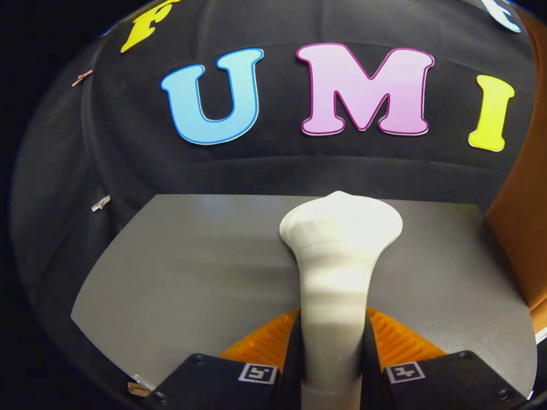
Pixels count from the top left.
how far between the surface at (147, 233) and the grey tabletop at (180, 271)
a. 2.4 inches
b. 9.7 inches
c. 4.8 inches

c

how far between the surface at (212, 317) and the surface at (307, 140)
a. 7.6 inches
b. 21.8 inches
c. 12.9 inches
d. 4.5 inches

b

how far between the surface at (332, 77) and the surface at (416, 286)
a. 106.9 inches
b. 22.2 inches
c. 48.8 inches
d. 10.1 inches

b

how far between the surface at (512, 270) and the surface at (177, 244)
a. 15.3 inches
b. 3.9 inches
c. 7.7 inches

a

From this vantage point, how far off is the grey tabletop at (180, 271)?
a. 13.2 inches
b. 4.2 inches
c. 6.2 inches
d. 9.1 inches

d

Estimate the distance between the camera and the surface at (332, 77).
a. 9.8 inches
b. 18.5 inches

b

